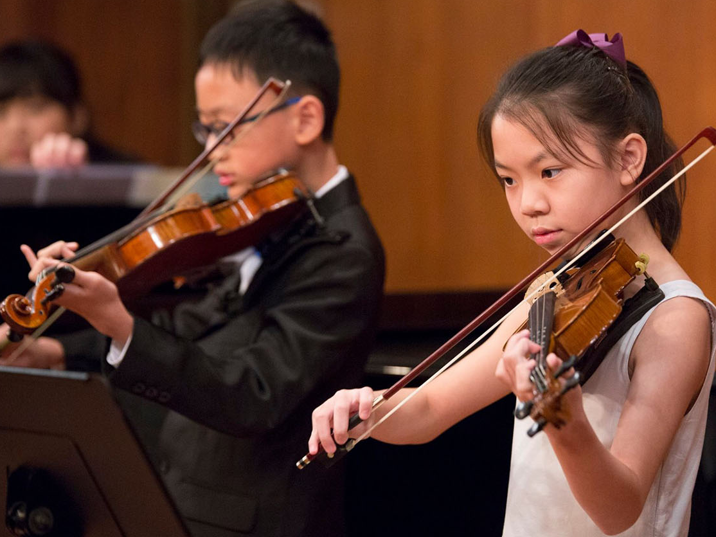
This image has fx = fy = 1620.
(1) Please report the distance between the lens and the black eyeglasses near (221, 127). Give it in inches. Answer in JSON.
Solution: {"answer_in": 75.8}
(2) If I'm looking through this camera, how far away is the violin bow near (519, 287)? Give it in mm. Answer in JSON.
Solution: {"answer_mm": 1461}
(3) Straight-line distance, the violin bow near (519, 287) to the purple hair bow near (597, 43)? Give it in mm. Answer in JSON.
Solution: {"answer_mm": 265}
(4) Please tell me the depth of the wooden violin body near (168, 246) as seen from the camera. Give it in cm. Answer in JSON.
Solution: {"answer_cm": 180.9}
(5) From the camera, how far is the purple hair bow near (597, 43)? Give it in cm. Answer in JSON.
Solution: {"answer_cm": 155.9}
